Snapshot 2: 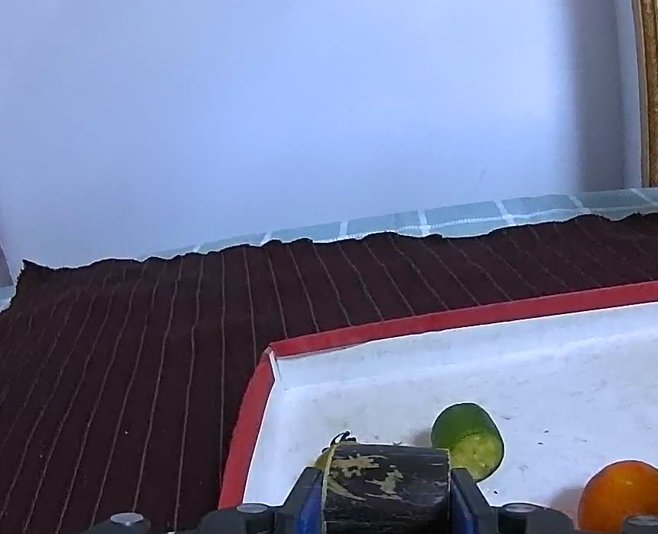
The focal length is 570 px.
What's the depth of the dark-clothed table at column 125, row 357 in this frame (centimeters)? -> 45.0
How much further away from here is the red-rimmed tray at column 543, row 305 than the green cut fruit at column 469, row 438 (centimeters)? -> 8.9
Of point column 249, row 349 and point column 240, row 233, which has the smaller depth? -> point column 249, row 349
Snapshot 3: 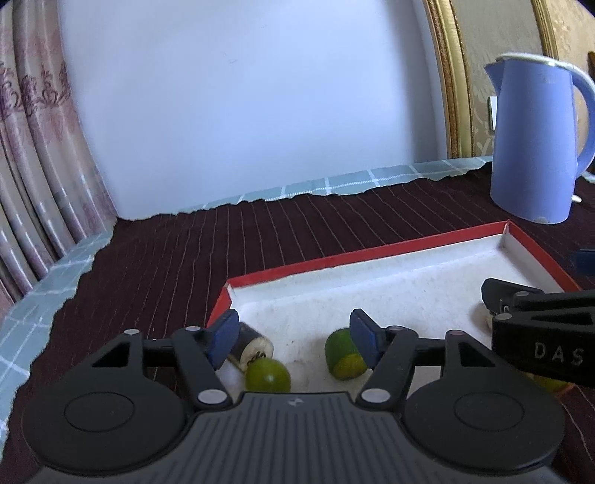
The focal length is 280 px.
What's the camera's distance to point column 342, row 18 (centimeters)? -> 54.7
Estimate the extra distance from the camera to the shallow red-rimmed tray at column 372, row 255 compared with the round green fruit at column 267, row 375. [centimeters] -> 8.6
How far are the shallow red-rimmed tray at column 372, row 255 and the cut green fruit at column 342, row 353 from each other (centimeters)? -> 11.4
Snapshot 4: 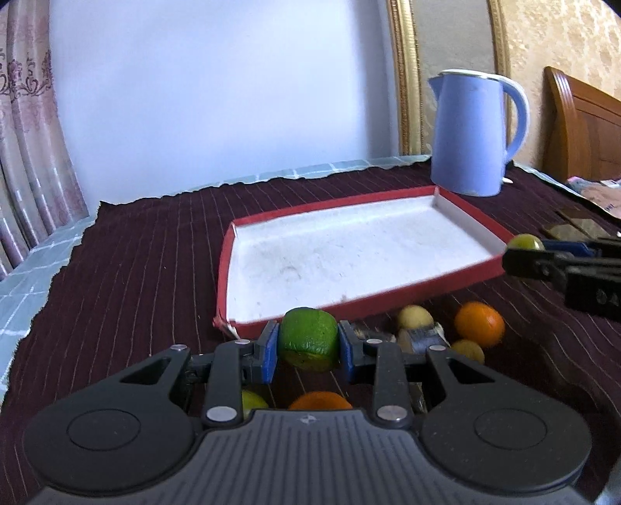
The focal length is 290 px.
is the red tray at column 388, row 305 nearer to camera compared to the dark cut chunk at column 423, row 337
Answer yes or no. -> no
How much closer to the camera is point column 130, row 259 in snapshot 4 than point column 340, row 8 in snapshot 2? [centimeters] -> 42.3
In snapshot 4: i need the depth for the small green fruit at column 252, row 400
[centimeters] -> 17.1
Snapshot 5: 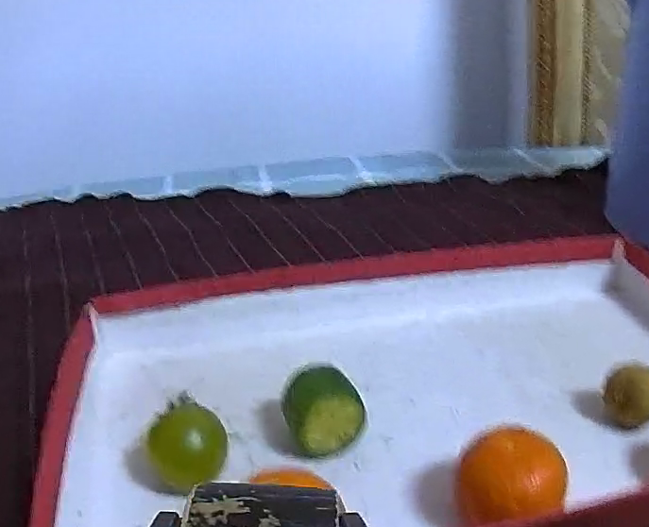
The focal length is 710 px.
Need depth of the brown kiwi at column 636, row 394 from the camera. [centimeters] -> 29.0
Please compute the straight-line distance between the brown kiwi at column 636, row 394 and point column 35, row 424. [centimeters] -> 28.2
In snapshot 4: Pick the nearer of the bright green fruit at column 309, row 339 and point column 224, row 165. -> bright green fruit at column 309, row 339
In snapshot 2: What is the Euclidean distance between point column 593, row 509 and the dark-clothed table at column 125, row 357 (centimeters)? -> 37.7
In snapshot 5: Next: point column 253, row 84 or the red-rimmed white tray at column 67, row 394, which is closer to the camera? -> red-rimmed white tray at column 67, row 394
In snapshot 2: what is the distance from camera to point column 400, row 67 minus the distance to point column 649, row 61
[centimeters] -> 18.9
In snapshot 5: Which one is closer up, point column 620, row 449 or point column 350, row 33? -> point column 620, row 449
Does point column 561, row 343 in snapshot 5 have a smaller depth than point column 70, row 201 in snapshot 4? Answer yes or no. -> yes
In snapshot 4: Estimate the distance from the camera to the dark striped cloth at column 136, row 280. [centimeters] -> 34.6
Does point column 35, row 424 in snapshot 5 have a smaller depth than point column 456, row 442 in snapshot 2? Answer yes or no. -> no
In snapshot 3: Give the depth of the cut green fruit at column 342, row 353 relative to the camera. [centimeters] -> 18.3
